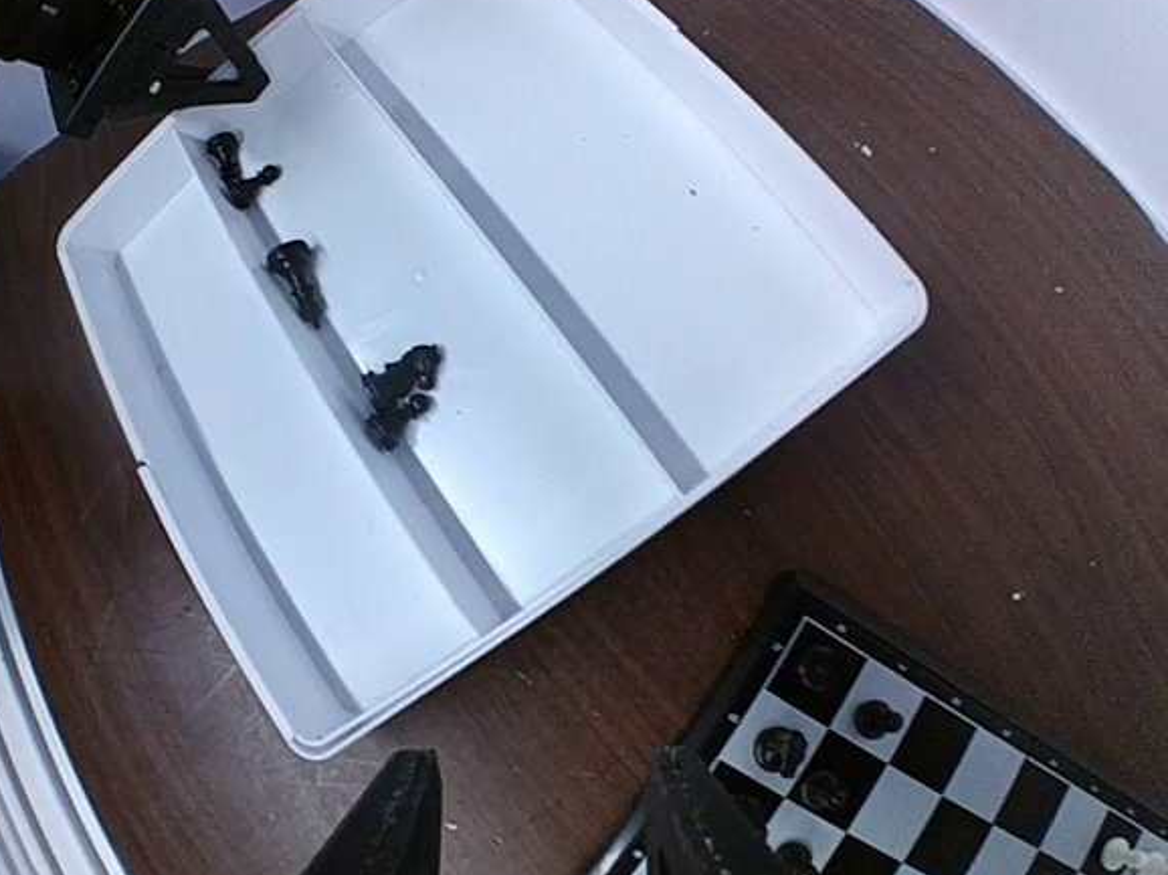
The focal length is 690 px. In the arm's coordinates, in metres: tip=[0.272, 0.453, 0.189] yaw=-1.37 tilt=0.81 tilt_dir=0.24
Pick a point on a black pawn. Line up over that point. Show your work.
Black pawn: at (388, 423)
Where the gripper would land: (562, 725)
Offset right in the picture ~ -0.064 m
Offset up in the picture ~ 0.114 m
Picture right, in the arm's axes = (cos(yaw), sin(yaw)) = (cos(-1.37), sin(-1.37)) = (0.199, -0.980)
Picture up, in the arm's axes = (-sin(yaw), cos(yaw)) = (0.980, 0.199)
Move = offset right * picture right + offset up * picture up = -0.064 * (0.199, -0.980) + 0.114 * (0.980, 0.199) = (0.099, 0.085) m
New position = tip + move = (0.272, 0.453) + (0.099, 0.085) = (0.371, 0.538) m
Distance to move = sqrt(0.099**2 + 0.085**2) = 0.130 m
Lined up before moving (within 0.02 m)? 0.130 >= 0.02, so no
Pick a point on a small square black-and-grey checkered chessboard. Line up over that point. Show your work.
Small square black-and-grey checkered chessboard: at (962, 815)
Where the gripper would land: (562, 725)
Offset right in the picture ~ 0.164 m
Offset up in the picture ~ -0.057 m
Picture right, in the arm's axes = (cos(yaw), sin(yaw)) = (cos(-1.37), sin(-1.37)) = (0.199, -0.980)
Picture up, in the arm's axes = (-sin(yaw), cos(yaw)) = (0.980, 0.199)
Move = offset right * picture right + offset up * picture up = 0.164 * (0.199, -0.980) + (-0.057) * (0.980, 0.199) = (-0.023, -0.172) m
New position = tip + move = (0.272, 0.453) + (-0.023, -0.172) = (0.249, 0.281) m
Distance to move = sqrt((-0.023)**2 + (-0.172)**2) = 0.174 m
Lined up before moving (within 0.02 m)? 0.174 >= 0.02, so no
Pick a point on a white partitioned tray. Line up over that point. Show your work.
White partitioned tray: at (532, 188)
Where the gripper would land: (562, 725)
Offset right in the picture ~ -0.005 m
Offset up in the picture ~ 0.202 m
Picture right, in the arm's axes = (cos(yaw), sin(yaw)) = (cos(-1.37), sin(-1.37)) = (0.199, -0.980)
Picture up, in the arm's axes = (-sin(yaw), cos(yaw)) = (0.980, 0.199)
Move = offset right * picture right + offset up * picture up = -0.005 * (0.199, -0.980) + 0.202 * (0.980, 0.199) = (0.197, 0.045) m
New position = tip + move = (0.272, 0.453) + (0.197, 0.045) = (0.469, 0.498) m
Distance to move = sqrt(0.197**2 + 0.045**2) = 0.202 m
Lined up before moving (within 0.02 m)? 0.202 >= 0.02, so no
